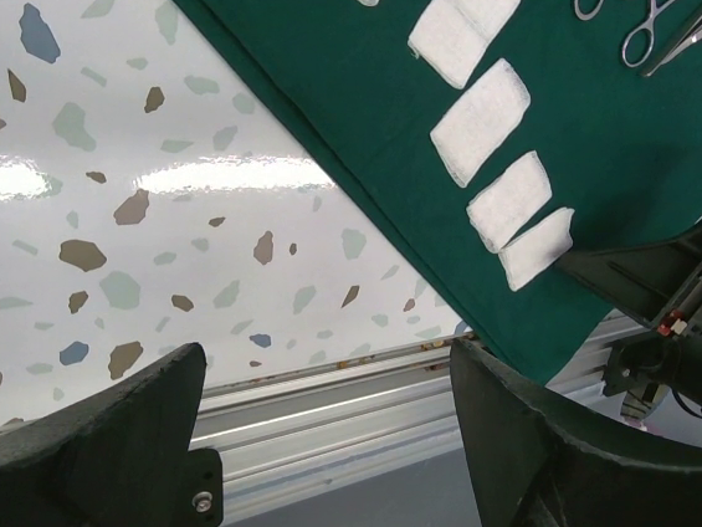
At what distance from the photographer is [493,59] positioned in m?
0.296

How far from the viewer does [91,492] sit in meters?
0.081

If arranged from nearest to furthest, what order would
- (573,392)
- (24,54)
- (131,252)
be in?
1. (24,54)
2. (131,252)
3. (573,392)

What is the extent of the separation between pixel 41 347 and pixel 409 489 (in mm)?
330

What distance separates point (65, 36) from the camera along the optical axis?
8.01 inches

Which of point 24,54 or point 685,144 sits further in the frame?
point 685,144

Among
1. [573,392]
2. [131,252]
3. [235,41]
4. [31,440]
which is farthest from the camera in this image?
[573,392]

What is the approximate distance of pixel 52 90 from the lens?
0.209 meters

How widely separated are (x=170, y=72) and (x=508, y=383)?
8.07 inches

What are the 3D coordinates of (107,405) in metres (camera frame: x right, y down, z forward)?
(-0.047, 0.028, 0.094)

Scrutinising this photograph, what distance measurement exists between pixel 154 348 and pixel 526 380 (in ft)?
0.758

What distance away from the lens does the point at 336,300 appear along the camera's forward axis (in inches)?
12.69

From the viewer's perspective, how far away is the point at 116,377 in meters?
0.276

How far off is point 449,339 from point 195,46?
276mm

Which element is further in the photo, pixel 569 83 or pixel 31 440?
pixel 569 83

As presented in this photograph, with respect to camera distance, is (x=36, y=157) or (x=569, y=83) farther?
(x=569, y=83)

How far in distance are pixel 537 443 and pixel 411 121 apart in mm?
237

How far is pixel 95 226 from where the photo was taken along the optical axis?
0.239 metres

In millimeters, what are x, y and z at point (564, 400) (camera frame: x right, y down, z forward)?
(43, 27, 96)

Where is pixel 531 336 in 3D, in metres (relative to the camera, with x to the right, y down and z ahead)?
(0.160, 0.064, 0.426)

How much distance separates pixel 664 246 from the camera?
34.5 cm

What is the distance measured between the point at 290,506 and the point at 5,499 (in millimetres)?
358

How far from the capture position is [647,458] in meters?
0.061
